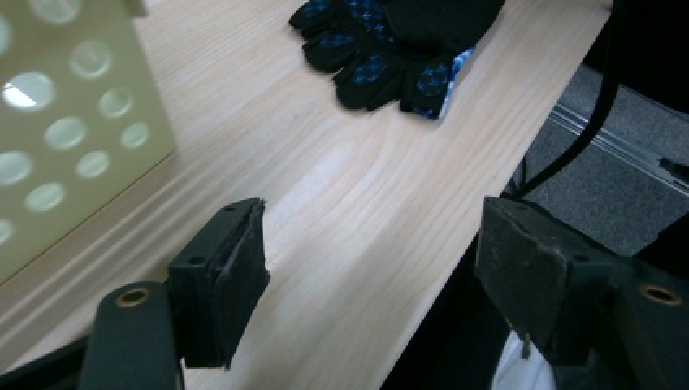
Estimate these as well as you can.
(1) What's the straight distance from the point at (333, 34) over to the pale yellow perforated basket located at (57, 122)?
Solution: around 5.0 inches
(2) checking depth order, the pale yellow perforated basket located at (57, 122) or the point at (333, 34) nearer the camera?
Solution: the pale yellow perforated basket located at (57, 122)
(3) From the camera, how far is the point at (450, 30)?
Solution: around 7.1 inches
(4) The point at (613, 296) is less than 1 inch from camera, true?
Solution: no
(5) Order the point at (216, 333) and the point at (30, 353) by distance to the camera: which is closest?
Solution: the point at (216, 333)
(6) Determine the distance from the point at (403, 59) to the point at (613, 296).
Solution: around 5.6 inches
